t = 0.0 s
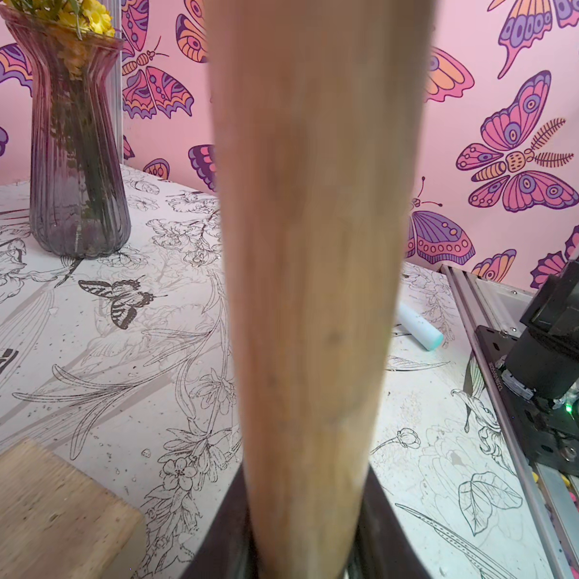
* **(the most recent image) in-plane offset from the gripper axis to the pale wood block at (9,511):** 136 millimeters left and 67 millimeters down
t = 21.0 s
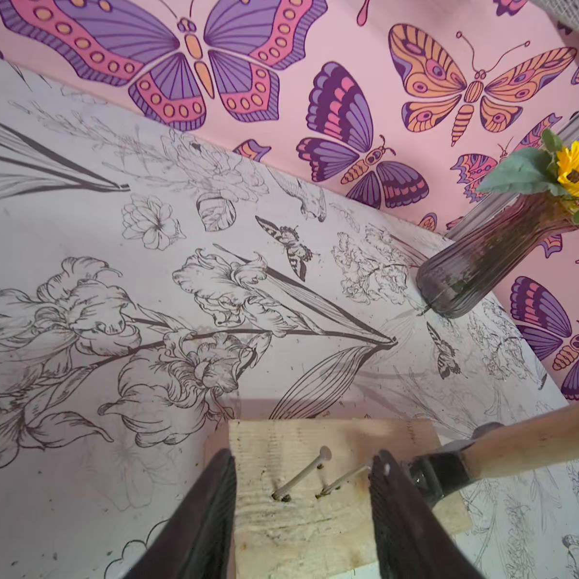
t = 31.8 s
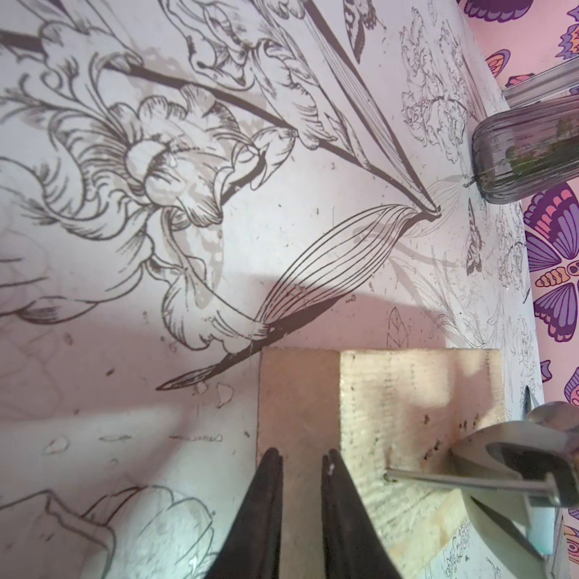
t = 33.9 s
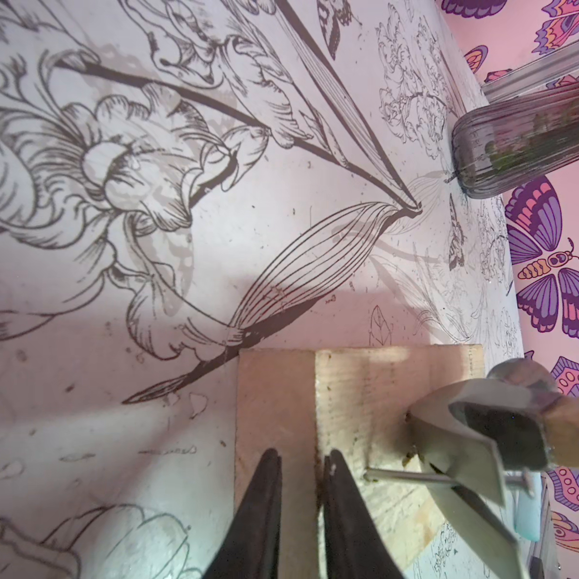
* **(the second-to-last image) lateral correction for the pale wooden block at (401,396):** 37 millimeters right
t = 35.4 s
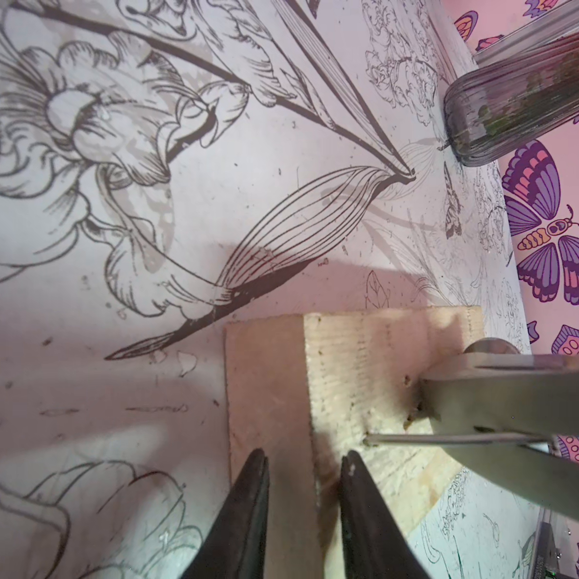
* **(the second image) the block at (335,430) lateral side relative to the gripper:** right
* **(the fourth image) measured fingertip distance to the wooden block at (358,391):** 33 millimeters
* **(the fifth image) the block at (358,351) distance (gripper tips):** 38 millimeters
